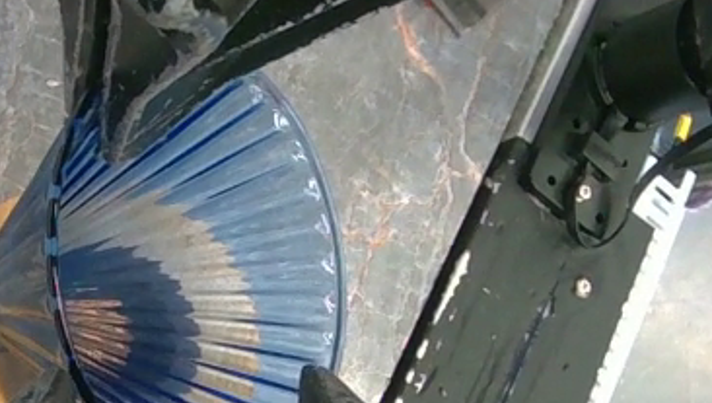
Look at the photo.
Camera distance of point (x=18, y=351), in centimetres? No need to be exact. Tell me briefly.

Looking through the camera, point (x=18, y=351) is about 18 centimetres away.

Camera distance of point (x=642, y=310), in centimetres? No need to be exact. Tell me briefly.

Looking through the camera, point (x=642, y=310) is about 54 centimetres away.

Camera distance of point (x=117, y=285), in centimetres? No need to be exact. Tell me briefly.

Looking through the camera, point (x=117, y=285) is about 21 centimetres away.

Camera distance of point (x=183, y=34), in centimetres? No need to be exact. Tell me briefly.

Looking through the camera, point (x=183, y=34) is about 12 centimetres away.

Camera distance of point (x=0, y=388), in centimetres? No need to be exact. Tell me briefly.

Looking through the camera, point (x=0, y=388) is about 22 centimetres away.

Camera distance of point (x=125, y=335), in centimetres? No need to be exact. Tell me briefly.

Looking through the camera, point (x=125, y=335) is about 21 centimetres away.

